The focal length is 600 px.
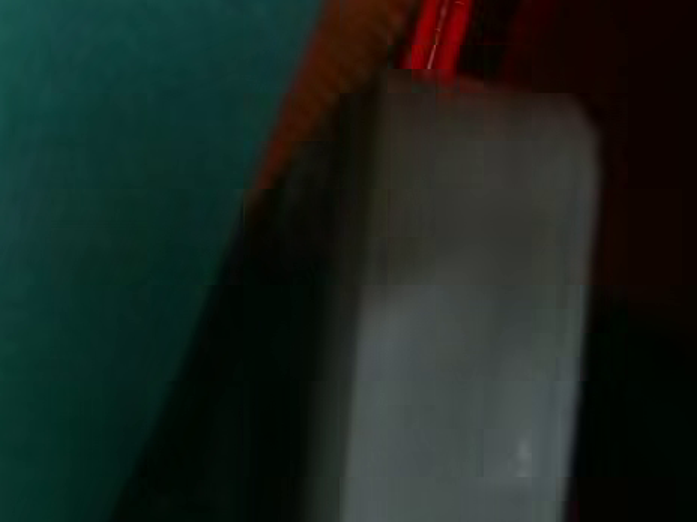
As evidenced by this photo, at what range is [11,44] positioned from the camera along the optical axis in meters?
0.046

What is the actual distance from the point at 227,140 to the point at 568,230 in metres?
0.033

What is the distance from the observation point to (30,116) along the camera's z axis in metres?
0.047

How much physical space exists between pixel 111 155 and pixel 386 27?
28mm

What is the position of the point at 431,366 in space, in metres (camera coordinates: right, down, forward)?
(0.008, 0.010, 0.057)

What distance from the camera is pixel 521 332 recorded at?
0.190ft

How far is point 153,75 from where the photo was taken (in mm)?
48

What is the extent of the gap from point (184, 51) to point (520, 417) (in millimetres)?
45

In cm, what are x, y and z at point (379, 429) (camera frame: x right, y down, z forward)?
(0.3, 1.6, 5.6)

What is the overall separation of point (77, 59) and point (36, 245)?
0.016 metres

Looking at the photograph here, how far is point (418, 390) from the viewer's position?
0.186 ft

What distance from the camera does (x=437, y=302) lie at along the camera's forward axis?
5.9cm

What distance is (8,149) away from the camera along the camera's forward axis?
0.048m

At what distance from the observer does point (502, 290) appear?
5.8cm

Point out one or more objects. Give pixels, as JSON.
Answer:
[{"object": "white box", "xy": [461, 351]}]
